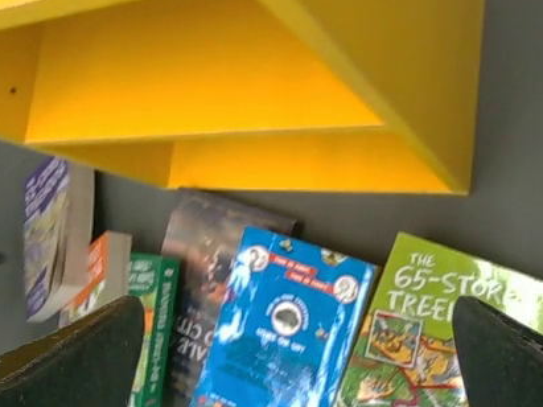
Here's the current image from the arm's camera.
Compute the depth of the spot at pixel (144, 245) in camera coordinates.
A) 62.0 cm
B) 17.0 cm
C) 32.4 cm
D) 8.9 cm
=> A
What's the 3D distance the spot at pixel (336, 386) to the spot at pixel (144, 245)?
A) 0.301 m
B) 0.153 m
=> A
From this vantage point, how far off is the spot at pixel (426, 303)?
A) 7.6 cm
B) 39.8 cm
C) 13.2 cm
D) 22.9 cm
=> B
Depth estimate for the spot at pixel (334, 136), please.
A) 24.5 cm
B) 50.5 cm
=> B
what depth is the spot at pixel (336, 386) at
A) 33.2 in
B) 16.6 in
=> B
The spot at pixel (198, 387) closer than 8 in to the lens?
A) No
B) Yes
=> A
